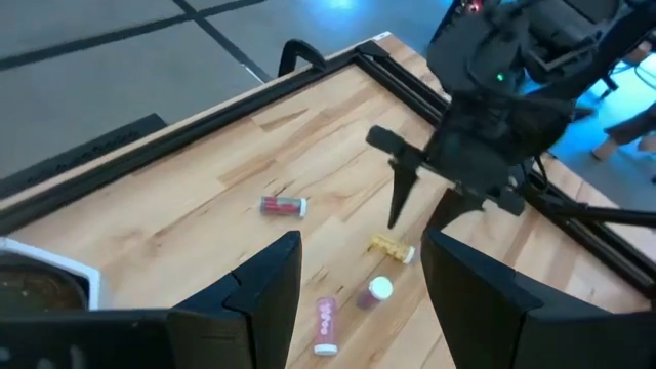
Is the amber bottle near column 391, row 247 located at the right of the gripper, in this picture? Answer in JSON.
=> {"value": true}
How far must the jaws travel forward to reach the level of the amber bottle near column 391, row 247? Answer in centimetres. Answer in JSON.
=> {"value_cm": 34.1}
